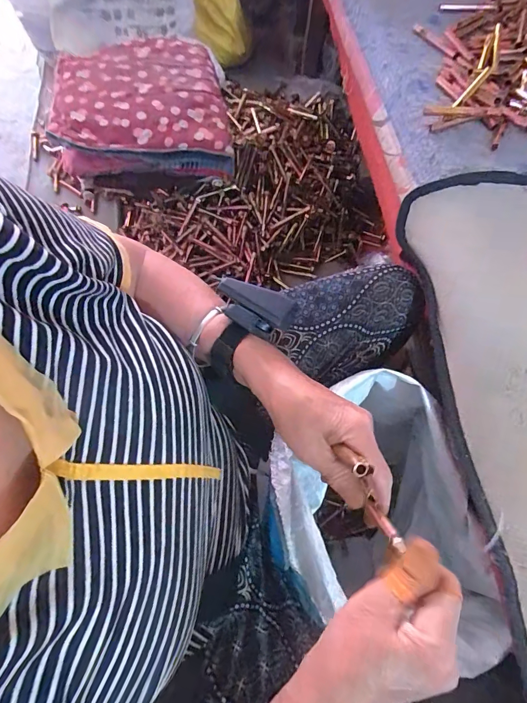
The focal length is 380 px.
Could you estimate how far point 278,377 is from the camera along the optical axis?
0.312 meters

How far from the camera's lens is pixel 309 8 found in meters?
1.239

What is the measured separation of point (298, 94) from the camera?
1.231 meters

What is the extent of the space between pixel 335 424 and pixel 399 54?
601mm

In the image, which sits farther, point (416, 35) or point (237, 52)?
point (237, 52)

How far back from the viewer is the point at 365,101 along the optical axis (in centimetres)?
60.5

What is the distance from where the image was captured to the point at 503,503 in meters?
0.337

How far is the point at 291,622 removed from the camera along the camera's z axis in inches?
14.07

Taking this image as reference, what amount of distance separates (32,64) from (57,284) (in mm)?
1578

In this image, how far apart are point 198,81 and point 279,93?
2.072 feet

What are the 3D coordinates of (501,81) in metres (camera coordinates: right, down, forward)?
(0.318, -0.360, 0.507)

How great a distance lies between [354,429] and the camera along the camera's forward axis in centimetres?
28.5

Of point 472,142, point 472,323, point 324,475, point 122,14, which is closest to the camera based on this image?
point 324,475

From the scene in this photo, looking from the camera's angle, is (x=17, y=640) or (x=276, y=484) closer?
(x=17, y=640)

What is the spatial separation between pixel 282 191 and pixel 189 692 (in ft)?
2.811

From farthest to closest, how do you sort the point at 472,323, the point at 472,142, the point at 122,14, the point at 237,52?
the point at 237,52
the point at 122,14
the point at 472,142
the point at 472,323

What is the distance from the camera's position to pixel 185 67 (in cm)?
79.4

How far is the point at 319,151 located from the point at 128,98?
42.6 centimetres

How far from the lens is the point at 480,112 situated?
46.7cm

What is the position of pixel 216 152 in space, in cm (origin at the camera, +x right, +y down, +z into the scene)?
(-9.3, -39.1, 74.6)

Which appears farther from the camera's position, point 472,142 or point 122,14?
point 122,14

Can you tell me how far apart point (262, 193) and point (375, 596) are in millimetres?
829

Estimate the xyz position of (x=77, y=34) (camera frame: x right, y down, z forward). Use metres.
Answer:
(-0.516, -0.882, 1.055)
